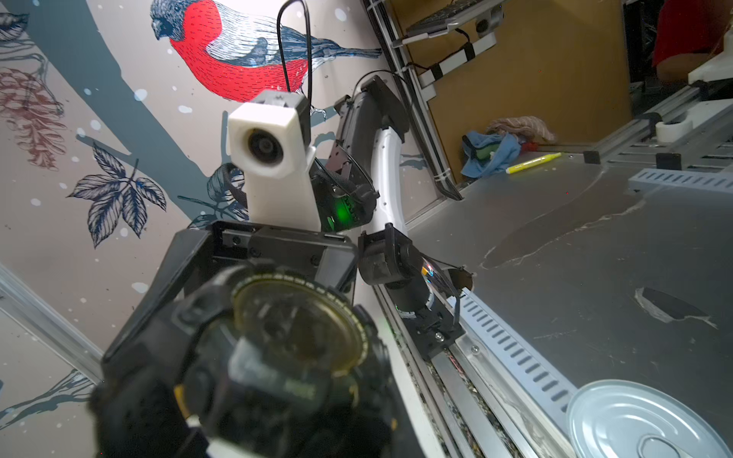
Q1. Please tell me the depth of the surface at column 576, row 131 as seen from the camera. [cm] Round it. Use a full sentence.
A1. Looking through the camera, the surface at column 576, row 131 is about 86 cm away.

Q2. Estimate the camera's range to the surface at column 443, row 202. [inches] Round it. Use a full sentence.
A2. From the viewpoint of this photo, the surface at column 443, row 202 is 29 in away.

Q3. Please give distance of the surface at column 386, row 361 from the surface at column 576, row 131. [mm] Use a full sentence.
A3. distance from the surface at column 386, row 361 to the surface at column 576, row 131 is roughly 1114 mm

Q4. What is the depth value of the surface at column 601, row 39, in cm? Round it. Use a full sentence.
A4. The camera sees the surface at column 601, row 39 at a depth of 80 cm.

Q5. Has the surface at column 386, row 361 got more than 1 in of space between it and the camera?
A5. yes

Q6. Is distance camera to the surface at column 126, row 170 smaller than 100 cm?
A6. yes

